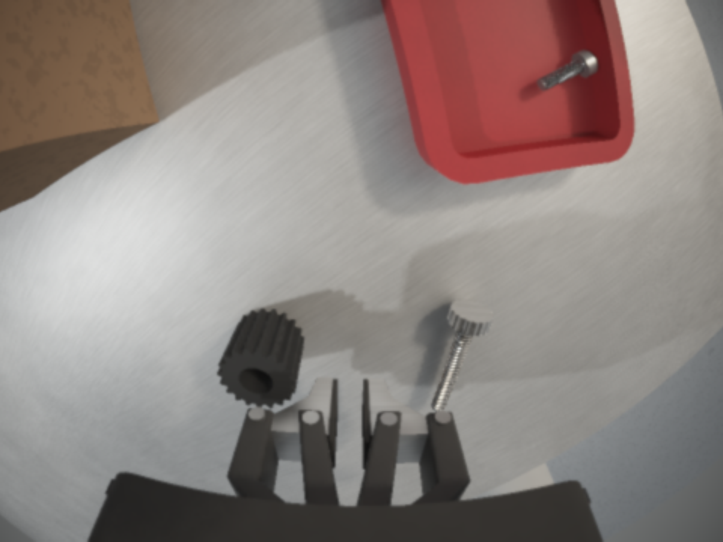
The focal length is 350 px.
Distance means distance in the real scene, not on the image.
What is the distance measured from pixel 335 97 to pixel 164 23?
0.057m

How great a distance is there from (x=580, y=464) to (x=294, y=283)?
1880mm

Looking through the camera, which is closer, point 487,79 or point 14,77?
point 14,77

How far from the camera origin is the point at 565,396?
137 mm

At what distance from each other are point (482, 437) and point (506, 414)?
1.7 centimetres

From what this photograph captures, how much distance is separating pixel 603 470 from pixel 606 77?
2.152 meters

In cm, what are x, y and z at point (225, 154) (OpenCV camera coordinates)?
(-3.8, -3.3, 8.9)

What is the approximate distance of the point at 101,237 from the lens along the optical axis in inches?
3.84

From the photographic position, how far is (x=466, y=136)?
8.6cm

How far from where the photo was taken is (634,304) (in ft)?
0.382

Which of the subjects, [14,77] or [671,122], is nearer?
[14,77]

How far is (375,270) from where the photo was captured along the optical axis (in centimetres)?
10.6

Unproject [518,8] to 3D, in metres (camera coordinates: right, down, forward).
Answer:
(0.044, -0.073, 0.070)

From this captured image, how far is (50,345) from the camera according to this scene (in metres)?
0.119

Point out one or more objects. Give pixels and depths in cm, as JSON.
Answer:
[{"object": "tray", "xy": [505, 88], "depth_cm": 8.0}, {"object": "gear", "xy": [264, 356], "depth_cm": 9.2}, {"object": "bolt", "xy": [466, 322], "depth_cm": 10.0}]

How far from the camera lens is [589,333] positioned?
4.77 inches

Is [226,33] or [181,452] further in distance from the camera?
[181,452]

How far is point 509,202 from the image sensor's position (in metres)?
0.098
